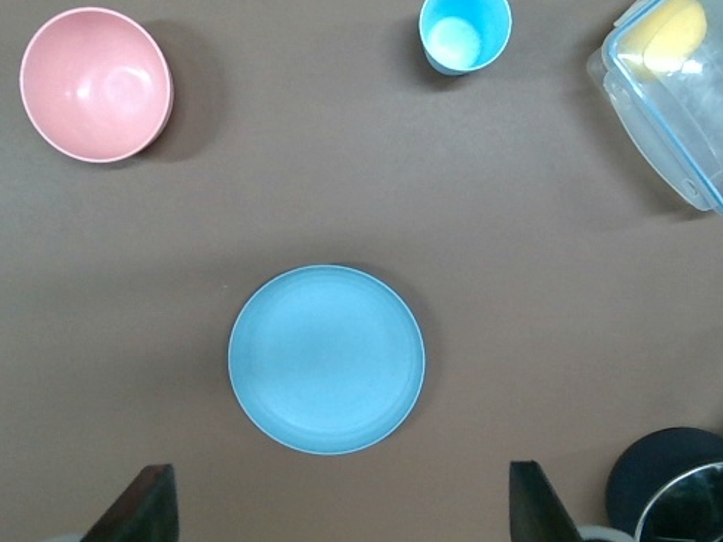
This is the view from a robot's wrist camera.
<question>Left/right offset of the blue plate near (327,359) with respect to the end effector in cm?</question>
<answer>left 4.3</answer>
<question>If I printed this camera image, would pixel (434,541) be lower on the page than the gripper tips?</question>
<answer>yes</answer>
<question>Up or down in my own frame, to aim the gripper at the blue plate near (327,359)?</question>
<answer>down</answer>
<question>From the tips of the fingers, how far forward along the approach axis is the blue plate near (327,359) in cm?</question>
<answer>42.2</answer>
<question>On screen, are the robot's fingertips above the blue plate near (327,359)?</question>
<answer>no</answer>
